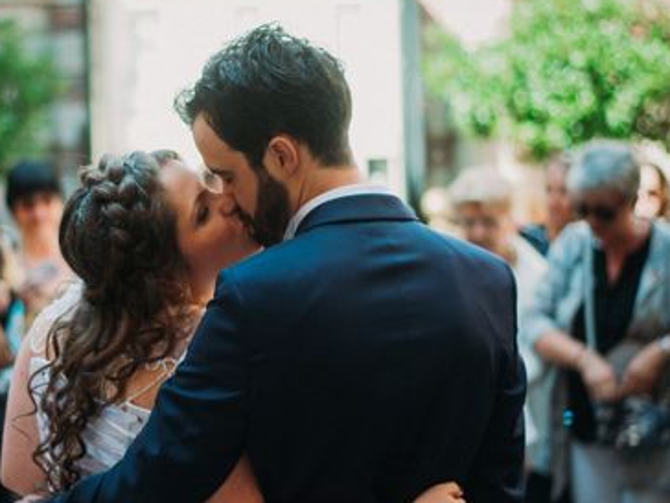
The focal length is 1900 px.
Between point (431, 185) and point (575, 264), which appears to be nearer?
point (575, 264)

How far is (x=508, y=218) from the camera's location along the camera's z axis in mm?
7302

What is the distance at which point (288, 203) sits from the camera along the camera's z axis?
10.2 feet

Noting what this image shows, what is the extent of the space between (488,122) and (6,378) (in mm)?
6580

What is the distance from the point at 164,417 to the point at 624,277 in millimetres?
4235

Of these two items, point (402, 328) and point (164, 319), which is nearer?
point (402, 328)

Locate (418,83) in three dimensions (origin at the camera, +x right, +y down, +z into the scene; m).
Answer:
(0.65, -1.30, 14.85)

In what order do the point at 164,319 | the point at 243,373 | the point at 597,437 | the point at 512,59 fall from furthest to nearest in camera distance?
the point at 512,59, the point at 597,437, the point at 164,319, the point at 243,373

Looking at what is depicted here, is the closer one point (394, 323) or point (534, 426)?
point (394, 323)

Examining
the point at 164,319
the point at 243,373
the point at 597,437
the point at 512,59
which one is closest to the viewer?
the point at 243,373

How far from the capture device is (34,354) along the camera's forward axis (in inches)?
141

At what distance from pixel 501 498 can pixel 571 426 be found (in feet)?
12.7

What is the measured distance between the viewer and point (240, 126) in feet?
9.96

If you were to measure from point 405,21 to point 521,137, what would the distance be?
2050mm

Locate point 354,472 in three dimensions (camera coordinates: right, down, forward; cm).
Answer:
(3, 35, 303)

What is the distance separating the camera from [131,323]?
3.52 m

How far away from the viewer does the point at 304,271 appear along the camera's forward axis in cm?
298

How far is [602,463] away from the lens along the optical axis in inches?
277

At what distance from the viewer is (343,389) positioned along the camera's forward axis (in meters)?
2.97

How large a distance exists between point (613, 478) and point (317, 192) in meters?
4.20

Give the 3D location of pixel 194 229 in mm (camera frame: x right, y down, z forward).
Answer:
(-265, -42, 3575)

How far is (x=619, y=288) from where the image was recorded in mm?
7041

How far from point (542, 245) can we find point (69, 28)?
7802 millimetres
